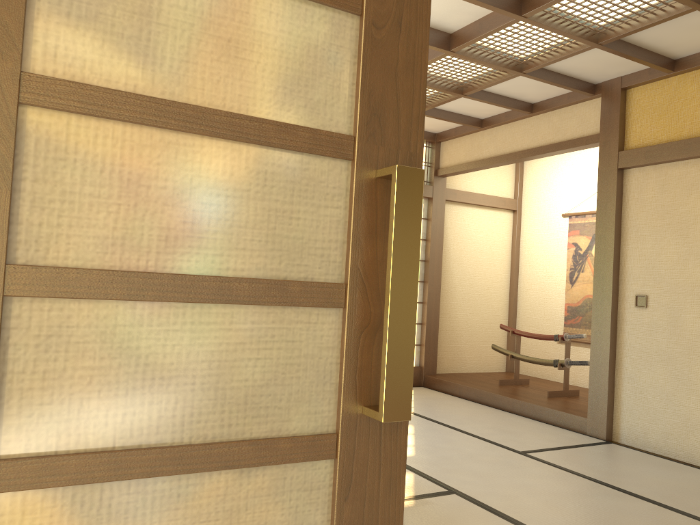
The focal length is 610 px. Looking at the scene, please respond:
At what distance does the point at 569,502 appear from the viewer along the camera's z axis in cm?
337

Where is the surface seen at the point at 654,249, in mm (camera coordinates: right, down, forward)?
(2381, -99, 4740)

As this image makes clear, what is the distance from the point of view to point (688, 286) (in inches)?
176

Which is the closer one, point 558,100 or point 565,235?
point 558,100

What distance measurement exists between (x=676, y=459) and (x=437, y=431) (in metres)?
1.75

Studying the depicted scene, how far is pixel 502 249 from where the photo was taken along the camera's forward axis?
7809mm

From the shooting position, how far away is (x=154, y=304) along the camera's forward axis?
63 cm

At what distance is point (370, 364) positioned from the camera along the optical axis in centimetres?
74

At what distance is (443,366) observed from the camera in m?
7.33

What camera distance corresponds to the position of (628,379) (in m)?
4.86

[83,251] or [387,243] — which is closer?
[83,251]

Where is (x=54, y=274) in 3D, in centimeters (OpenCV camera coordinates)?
(-28, 1, 58)

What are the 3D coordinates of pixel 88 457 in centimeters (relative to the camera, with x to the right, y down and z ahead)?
(-26, 19, 59)

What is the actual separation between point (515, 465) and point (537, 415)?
1668 millimetres

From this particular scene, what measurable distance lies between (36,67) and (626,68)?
514 cm

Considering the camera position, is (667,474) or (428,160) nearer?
(667,474)

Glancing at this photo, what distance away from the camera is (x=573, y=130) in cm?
550

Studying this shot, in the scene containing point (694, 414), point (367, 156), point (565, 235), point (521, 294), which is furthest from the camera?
point (521, 294)

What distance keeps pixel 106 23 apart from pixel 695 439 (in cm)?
488

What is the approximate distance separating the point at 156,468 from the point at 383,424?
0.27 m

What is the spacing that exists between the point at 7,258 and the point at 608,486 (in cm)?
392

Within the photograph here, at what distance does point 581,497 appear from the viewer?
346 cm

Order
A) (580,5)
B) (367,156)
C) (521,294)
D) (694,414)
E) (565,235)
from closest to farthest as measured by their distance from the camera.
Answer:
(367,156), (580,5), (694,414), (565,235), (521,294)
